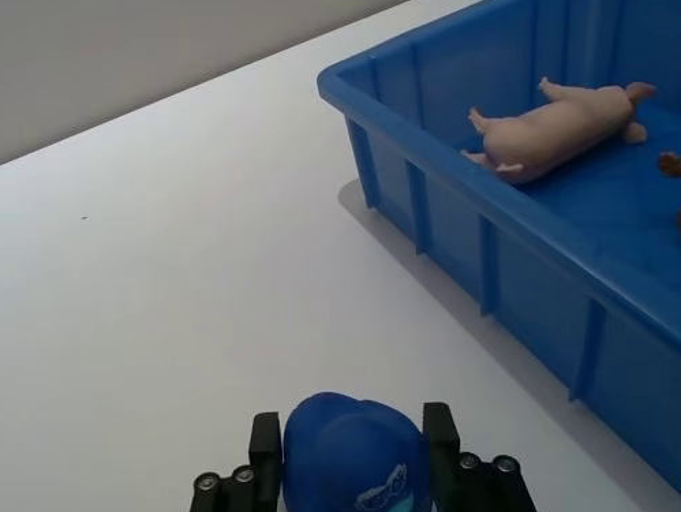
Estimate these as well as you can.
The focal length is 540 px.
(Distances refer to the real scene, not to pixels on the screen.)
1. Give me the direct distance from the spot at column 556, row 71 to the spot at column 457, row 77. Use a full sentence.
In the real scene, the spot at column 556, row 71 and the spot at column 457, row 77 are separated by 70 mm, point to point.
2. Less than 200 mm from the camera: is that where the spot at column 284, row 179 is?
nope
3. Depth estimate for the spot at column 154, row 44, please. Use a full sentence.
The spot at column 154, row 44 appears at a camera distance of 428 mm.
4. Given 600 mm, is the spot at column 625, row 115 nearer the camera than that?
yep
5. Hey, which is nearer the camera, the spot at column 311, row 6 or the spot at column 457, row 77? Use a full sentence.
Out of the spot at column 311, row 6 and the spot at column 457, row 77, closest to the camera is the spot at column 457, row 77.
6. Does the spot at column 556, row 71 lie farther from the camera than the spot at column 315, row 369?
yep
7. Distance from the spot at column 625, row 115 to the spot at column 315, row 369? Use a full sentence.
The distance separating the spot at column 315, row 369 and the spot at column 625, row 115 is roughly 191 mm.
